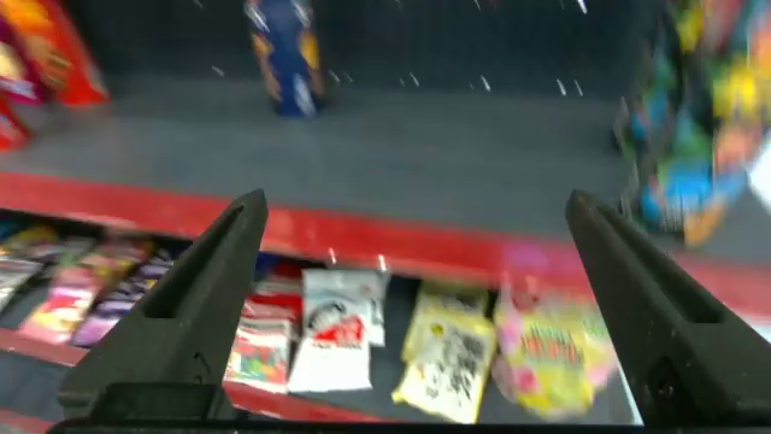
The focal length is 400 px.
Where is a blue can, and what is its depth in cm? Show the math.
Location: (284, 41)
Edge pixels: (260, 62), (318, 51)
Span in pixels = sqrt((318 - 260)^2 + (62 - 51)^2) = 59 px
Real span ≈ 6.9 cm
Distance from the camera = focal length * real span / span in pixels = 400 * 6.9 / 59 = 46.8 cm
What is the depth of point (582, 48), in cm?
49.9
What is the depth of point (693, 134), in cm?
25.9
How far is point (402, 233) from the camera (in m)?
0.340
